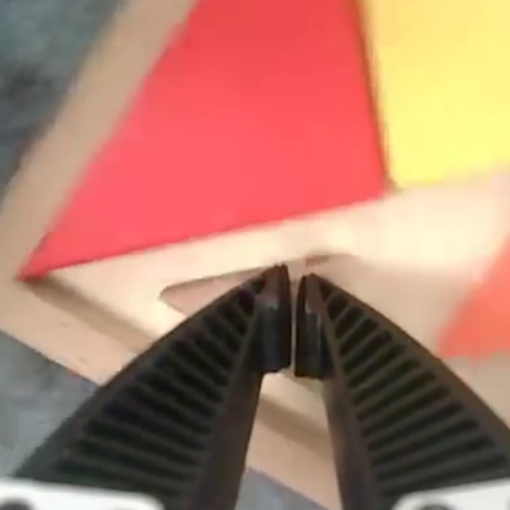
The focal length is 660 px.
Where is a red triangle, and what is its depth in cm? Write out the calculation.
Location: (249, 128)
Edges: (165, 51), (380, 191)
Size in the image = √((380 - 165)² + (191 - 51)²) = 257 px
Physical size ≈ 4.6 cm
Distance = focal length · physical size / size in the image = 660 · 4.6 / 257 = 11.8 cm
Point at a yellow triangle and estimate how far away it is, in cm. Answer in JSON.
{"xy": [504, 65], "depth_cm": 12.0}
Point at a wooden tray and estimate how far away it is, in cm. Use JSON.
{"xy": [89, 316], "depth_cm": 12.5}
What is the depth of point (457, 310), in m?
0.131
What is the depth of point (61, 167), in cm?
11.8
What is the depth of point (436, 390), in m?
0.092
